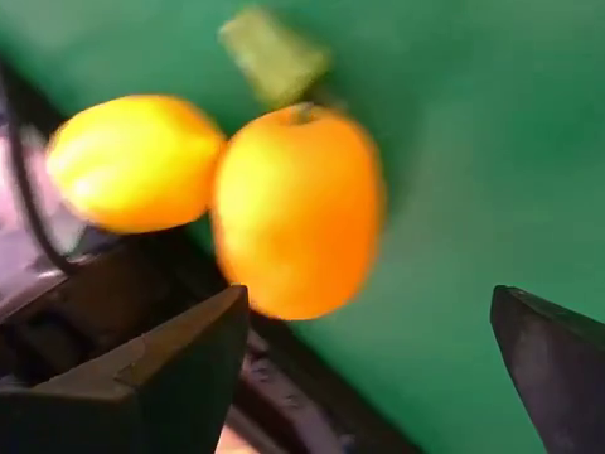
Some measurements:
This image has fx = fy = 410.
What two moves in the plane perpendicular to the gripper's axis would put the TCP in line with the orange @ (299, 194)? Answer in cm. Move the gripper 2.1 cm left and 2.4 cm up.
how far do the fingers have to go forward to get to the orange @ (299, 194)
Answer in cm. The orange @ (299, 194) is 2.2 cm ahead.
